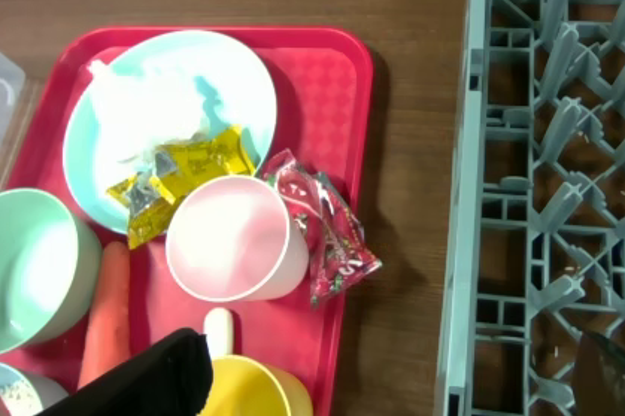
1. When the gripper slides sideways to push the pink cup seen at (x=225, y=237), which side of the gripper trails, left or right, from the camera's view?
right
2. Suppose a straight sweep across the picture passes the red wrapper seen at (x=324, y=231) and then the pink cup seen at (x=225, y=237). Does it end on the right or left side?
left
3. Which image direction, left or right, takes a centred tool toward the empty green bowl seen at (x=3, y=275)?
left
